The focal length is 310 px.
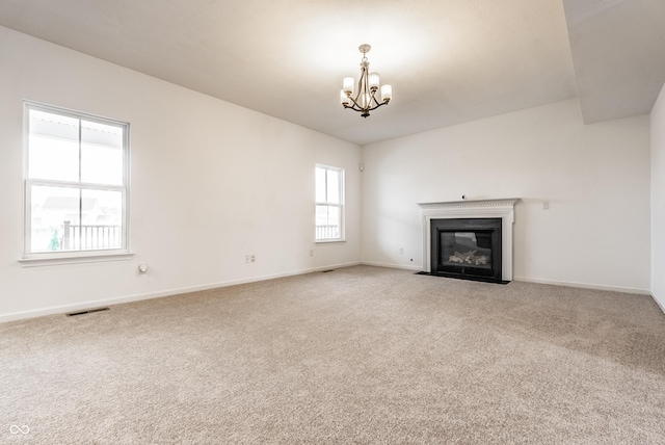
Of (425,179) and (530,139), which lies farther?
(425,179)

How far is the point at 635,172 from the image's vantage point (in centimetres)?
403

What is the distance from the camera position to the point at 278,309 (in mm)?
3311

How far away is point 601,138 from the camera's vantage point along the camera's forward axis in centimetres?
425

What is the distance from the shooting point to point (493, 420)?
56.2 inches

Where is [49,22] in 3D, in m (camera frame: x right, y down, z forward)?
(-2.62, -1.85, 2.84)

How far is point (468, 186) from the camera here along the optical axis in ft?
17.9

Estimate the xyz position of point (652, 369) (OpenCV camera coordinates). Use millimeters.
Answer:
(2009, 924, 1926)

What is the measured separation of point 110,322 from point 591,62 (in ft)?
16.5

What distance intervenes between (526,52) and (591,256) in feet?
9.75

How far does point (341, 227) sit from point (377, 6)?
4.46 meters

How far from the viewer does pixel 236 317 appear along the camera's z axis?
119 inches

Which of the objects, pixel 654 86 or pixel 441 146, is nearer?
pixel 654 86

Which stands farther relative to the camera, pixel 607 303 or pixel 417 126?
pixel 417 126

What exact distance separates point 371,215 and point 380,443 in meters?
5.69

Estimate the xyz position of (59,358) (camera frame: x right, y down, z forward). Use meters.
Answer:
(-1.89, 0.94, 2.12)

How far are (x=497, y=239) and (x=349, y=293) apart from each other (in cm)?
271

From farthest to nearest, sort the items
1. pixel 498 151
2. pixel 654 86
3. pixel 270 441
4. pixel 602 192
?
pixel 498 151, pixel 602 192, pixel 654 86, pixel 270 441

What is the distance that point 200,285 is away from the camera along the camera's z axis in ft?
14.0

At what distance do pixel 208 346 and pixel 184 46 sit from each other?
295 centimetres

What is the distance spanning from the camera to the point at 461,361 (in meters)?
2.05

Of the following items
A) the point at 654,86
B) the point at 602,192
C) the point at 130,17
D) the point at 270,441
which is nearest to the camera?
the point at 270,441

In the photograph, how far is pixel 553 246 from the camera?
15.1 ft
